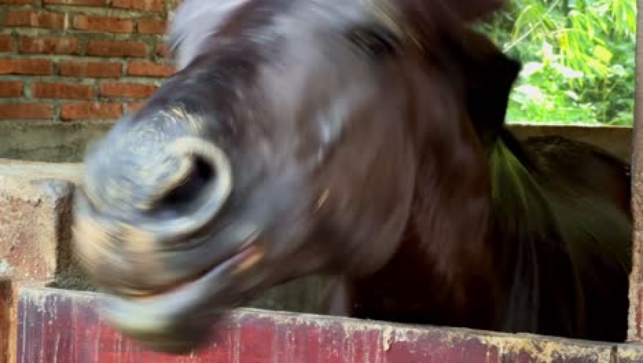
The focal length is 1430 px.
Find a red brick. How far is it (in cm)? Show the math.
Position in the image: (91, 69)
Endpoints: (59, 69), (120, 70)
Size in pixels = sqrt((120 - 59)**2 + (70 - 69)**2) = 61 px
Actual size ~ 19.0 cm
Depth = focal length * actual size / size in pixels = 1430 * 19.0 / 61 = 445.4 cm
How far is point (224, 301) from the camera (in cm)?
187.8
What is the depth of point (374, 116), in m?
2.076
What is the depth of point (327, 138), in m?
1.991
